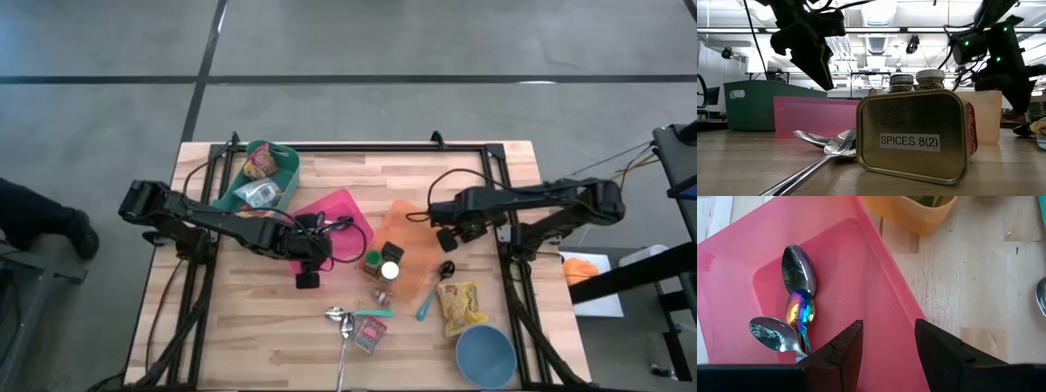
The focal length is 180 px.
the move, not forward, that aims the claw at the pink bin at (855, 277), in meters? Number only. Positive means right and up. [-0.031, +0.003]
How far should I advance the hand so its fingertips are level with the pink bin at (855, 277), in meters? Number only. 0.109
